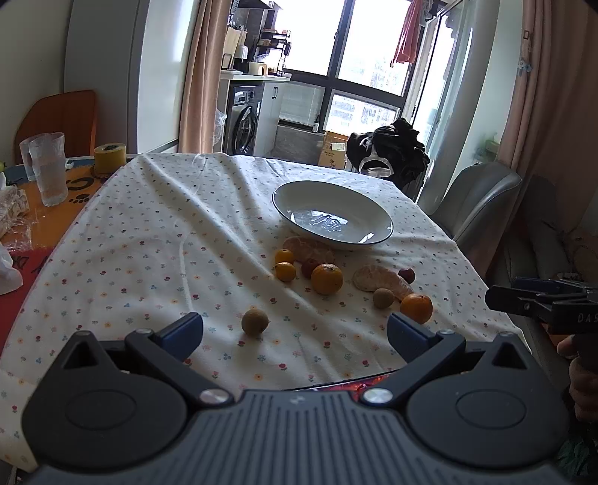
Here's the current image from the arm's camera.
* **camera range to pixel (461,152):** 50 inches
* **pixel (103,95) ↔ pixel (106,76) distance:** 3 inches
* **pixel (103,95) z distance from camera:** 33 inches
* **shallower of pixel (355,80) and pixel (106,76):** pixel (106,76)
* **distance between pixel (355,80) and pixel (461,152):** 72 inches
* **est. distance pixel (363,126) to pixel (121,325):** 122 inches
